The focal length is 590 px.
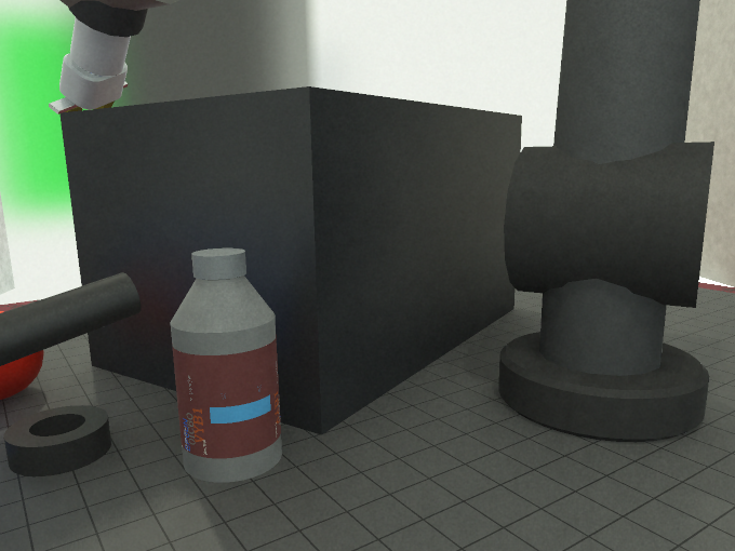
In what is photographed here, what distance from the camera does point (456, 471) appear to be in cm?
34.1

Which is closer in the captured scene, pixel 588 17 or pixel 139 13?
pixel 588 17

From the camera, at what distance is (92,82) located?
71.8 centimetres

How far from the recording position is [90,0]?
2.110 feet

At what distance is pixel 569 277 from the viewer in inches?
15.45

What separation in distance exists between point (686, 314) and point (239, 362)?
1.798 feet

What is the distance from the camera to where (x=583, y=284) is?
0.390 metres

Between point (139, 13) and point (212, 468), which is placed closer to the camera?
point (212, 468)

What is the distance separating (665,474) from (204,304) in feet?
0.906

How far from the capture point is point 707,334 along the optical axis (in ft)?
1.948

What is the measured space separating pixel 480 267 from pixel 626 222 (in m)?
0.243

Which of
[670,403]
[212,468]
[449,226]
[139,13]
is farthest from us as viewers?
[139,13]

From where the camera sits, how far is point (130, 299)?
0.928ft

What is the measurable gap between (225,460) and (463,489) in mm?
134

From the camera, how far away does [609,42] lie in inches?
14.73

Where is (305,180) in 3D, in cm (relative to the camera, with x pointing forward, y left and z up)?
(35.8, 3.8, 5.7)

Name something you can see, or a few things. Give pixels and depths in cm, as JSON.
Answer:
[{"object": "bottle", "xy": [226, 372], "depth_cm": 31.8}]

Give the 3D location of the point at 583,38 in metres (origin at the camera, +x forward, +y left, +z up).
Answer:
(0.387, -0.138, 0.152)
